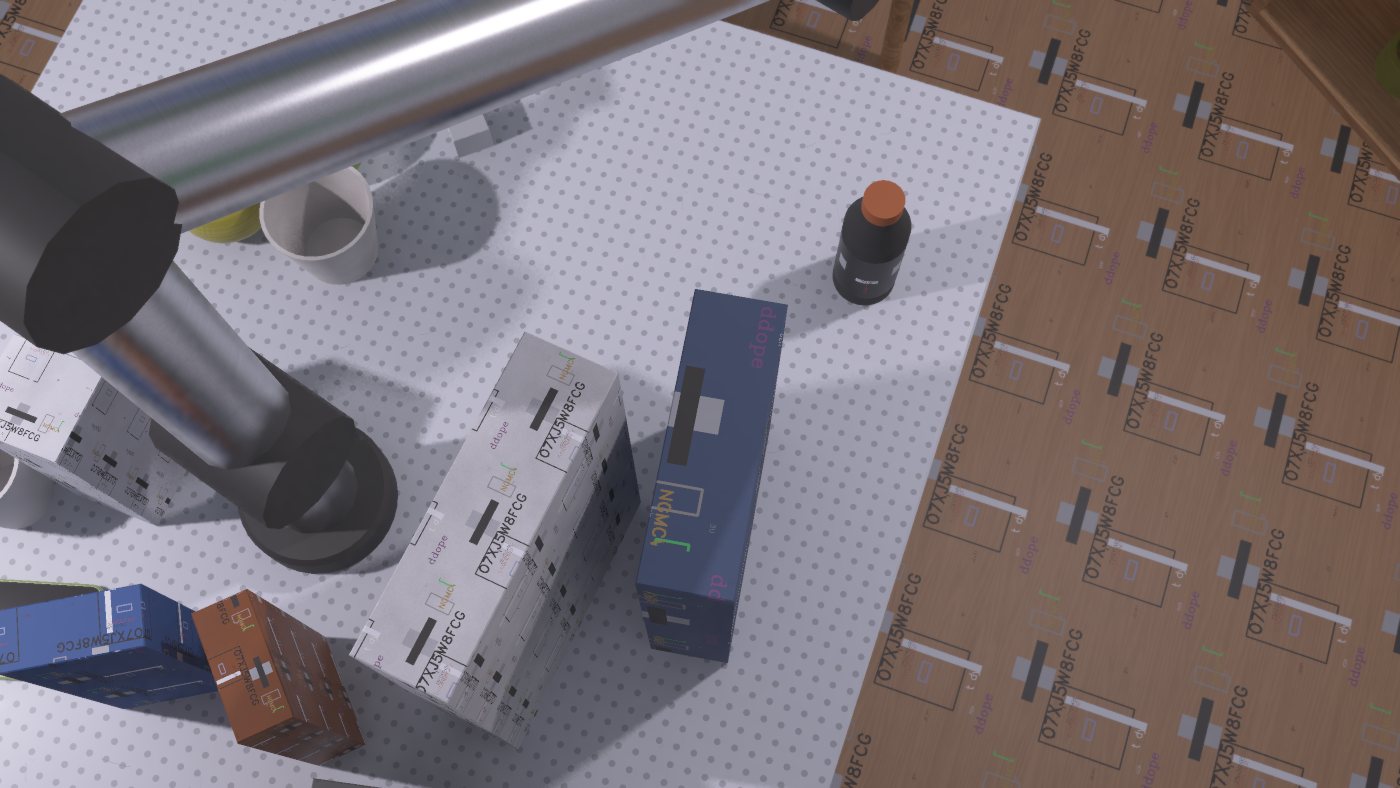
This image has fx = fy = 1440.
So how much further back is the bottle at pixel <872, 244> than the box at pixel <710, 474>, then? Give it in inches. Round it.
8 inches

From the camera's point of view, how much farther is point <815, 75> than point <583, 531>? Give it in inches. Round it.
12 inches

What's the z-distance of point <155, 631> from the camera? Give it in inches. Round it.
35 inches

